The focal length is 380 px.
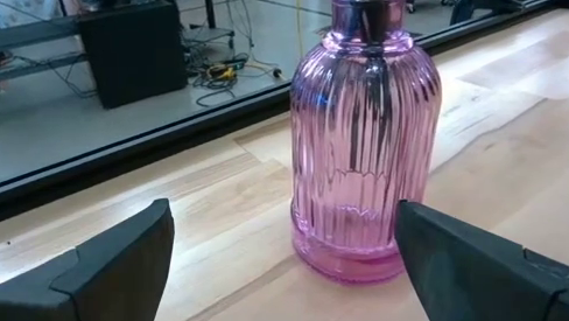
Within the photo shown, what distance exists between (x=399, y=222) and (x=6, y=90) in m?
3.432

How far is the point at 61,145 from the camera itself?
1.999 metres

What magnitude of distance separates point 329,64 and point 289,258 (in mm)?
100

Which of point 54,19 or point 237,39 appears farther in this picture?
point 237,39

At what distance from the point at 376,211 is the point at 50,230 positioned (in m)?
0.188

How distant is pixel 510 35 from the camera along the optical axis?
478 mm

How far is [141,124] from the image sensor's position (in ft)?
7.095

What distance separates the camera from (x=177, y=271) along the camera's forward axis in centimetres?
19.0

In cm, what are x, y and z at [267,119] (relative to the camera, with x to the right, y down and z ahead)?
(-1.5, -3.5, 32.2)

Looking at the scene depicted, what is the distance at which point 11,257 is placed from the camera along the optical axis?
0.655ft

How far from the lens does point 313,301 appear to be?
174 mm

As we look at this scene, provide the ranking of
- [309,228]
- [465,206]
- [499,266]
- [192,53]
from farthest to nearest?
[192,53] → [465,206] → [309,228] → [499,266]

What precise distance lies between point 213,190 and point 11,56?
3037mm

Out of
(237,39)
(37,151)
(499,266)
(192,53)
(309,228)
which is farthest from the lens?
(237,39)

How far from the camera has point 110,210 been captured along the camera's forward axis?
231mm

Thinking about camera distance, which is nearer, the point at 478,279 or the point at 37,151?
the point at 478,279

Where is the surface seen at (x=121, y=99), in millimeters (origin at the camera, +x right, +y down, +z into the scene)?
(-1069, -398, 2386)

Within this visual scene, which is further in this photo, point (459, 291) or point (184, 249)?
point (184, 249)

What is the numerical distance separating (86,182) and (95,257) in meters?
0.209

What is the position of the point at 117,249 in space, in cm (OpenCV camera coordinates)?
(-3.3, 1.7, 7.2)

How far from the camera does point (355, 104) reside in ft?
0.476

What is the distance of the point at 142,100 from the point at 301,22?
198.7cm

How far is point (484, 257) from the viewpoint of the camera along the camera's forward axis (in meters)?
0.075
